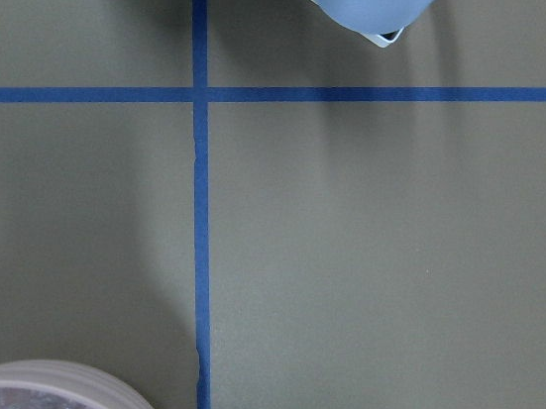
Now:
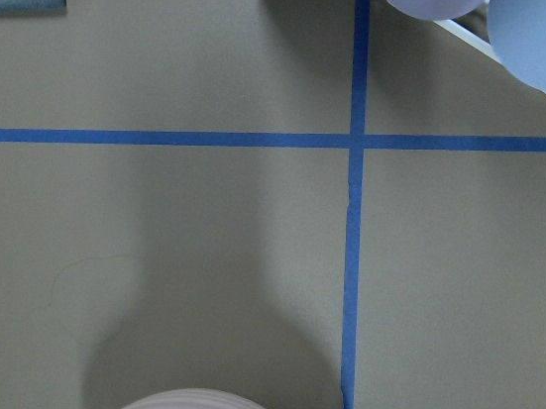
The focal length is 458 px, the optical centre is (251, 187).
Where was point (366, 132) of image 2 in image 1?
[208, 84]
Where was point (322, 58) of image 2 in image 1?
[161, 10]
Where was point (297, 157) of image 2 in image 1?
[141, 113]
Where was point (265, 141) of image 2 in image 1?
[105, 96]
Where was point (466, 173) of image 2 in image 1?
[307, 124]
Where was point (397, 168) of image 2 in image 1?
[242, 121]
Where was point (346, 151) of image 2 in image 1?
[190, 104]
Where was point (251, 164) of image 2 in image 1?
[92, 121]
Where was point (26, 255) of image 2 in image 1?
out of view
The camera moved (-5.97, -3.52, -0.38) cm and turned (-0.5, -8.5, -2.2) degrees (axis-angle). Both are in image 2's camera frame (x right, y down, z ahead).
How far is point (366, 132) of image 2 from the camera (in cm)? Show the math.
Match in image 1: (208, 84)
Lens distortion: small
Corrected for the turn = (208, 84) rotated by (0.5, 8.5, 2.2) degrees = (280, 80)
Parallax in x = 280 − 366 = -86 px
Pixels from centre = 280 − 251 = 29 px
Depth = (focal length × move right − pixels from centre × move ahead) ÷ parallax = (458 × (-5.97) − 29 × (-0.38)) ÷ (-86) = (-2734.26 − (-11.02)) ÷ (-86) = -2723.24 ÷ (-86) = 31.7 cm
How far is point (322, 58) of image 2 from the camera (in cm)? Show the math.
Match in image 1: (161, 10)
Lens distortion: small
Corrected for the turn = (161, 10) rotated by (0.5, 8.5, 2.2) degrees = (237, 6)
Parallax in x = 237 − 322 = -85 px
Pixels from centre = 237 − 251 = -14 px
Depth = (focal length × move right − pixels from centre × move ahead) ÷ parallax = (458 × (-5.97) − (-14) × (-0.38)) ÷ (-85) = (-2734.26 − 5.32) ÷ (-85) = -2739.58 ÷ (-85) = 32.2 cm
